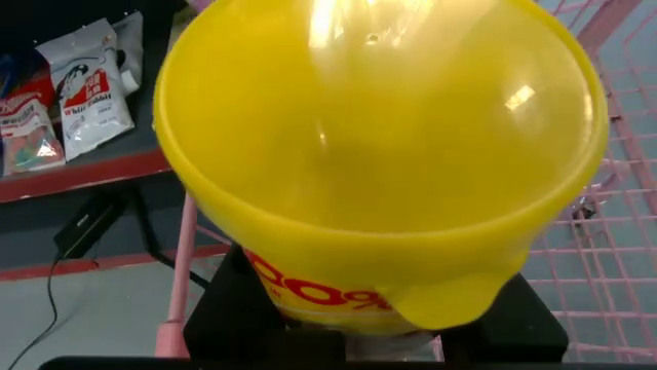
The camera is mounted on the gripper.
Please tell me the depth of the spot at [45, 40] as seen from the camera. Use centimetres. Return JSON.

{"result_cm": 67.5}

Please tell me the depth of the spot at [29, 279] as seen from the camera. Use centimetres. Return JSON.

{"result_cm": 109.6}

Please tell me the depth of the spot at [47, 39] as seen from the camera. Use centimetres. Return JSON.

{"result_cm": 67.3}

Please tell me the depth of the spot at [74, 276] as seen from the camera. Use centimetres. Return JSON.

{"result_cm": 106.9}

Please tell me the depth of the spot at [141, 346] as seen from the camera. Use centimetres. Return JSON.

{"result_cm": 94.4}

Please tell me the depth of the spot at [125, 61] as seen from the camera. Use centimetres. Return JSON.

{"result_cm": 57.9}

